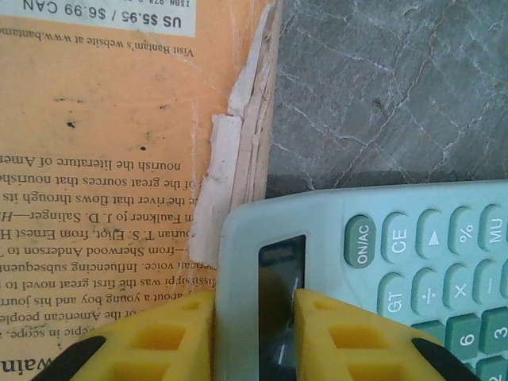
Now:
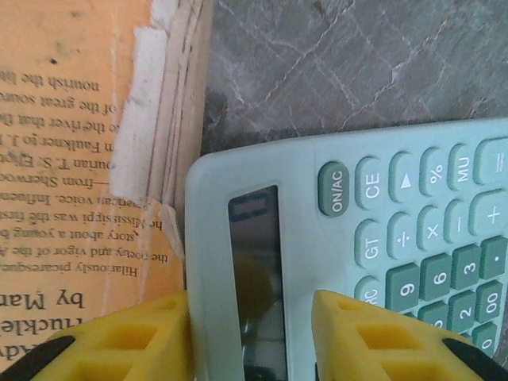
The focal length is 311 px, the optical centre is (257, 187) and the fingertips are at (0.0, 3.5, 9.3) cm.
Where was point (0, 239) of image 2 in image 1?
[95, 305]
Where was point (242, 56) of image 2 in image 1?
[314, 151]
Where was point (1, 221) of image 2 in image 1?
[96, 289]
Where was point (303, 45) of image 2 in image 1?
[366, 137]
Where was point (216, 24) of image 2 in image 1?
[292, 126]
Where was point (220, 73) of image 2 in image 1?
[295, 167]
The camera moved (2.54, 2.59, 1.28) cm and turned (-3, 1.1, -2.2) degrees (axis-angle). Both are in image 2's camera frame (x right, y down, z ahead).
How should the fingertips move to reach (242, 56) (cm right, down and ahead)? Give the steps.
In image 1: (314, 151)
Lens distortion: small
With the camera's turn undone = (314, 151) rotated by (3, -1.1, 2.2) degrees = (310, 137)
Parallax in y = 137 − 56 = 81 px
Pixels from centre = 137 − 187 = -50 px
Depth = (focal length × move down − pixels from centre × move ahead) ÷ parallax = (311 × 2.59 − (-50) × 1.28) ÷ 81 = (805.49 − (-64)) ÷ 81 = 869.49 ÷ 81 = 10.7 cm
Right of the camera = (x − centre x) × depth ÷ focal length = (242 − 257) × 10.7 ÷ 311 = -0.5 cm
Down from the camera = (y − centre y) × depth ÷ focal length = (56 − 187) × 10.7 ÷ 311 = -4.5 cm
From the fingertips = (right, down, depth) − fingertips = (-0.5, -4.5, 10.7) − (0.0, 3.5, 9.3) = (-0.5, -8.0, 1.4) cm
Would the fingertips close on that exact spot? no
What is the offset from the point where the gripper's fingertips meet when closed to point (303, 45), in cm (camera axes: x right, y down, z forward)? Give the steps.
In image 1: (366, 137)
Lens distortion: small
With the camera's turn undone = (366, 137) rotated by (3, -1.1, 2.2) degrees = (362, 125)
Parallax in y = 125 − 45 = 80 px
Pixels from centre = 125 − 187 = -62 px
Depth = (focal length × move down − pixels from centre × move ahead) ÷ parallax = (311 × 2.59 − (-62) × 1.28) ÷ 80 = (805.49 − (-79.36)) ÷ 80 = 884.85 ÷ 80 = 11.1 cm
Right of the camera = (x − centre x) × depth ÷ focal length = (303 − 257) × 11.1 ÷ 311 = 1.6 cm
Down from the camera = (y − centre y) × depth ÷ focal length = (45 − 187) × 11.1 ÷ 311 = -5.1 cm
From the fingertips = (right, down, depth) − fingertips = (1.6, -5.1, 11.1) − (0.0, 3.5, 9.3) = (1.6, -8.6, 1.8) cm
Would the fingertips close on that exact spot? no
